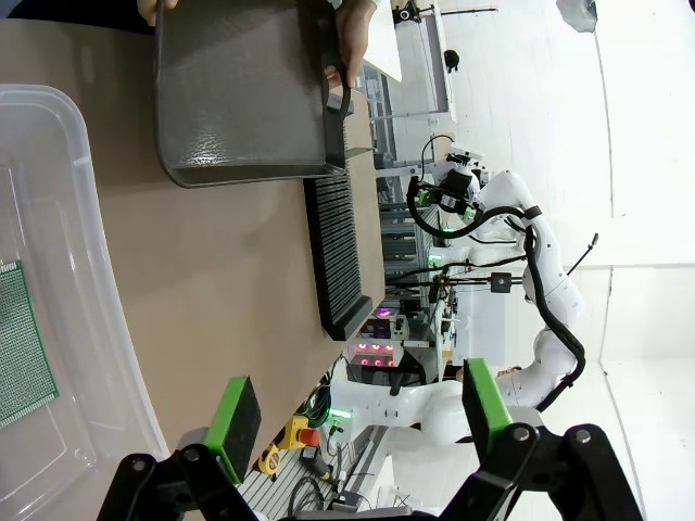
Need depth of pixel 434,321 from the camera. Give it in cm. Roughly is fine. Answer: 281 cm, roughly.
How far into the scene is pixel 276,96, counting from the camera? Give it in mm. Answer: The depth is 463 mm.
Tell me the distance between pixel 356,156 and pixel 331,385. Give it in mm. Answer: Somewhere around 615 mm.
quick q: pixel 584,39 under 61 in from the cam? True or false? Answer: False.
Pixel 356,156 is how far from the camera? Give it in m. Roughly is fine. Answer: Around 0.96 m.
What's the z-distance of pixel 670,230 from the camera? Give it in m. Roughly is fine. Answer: 3.47 m, roughly.
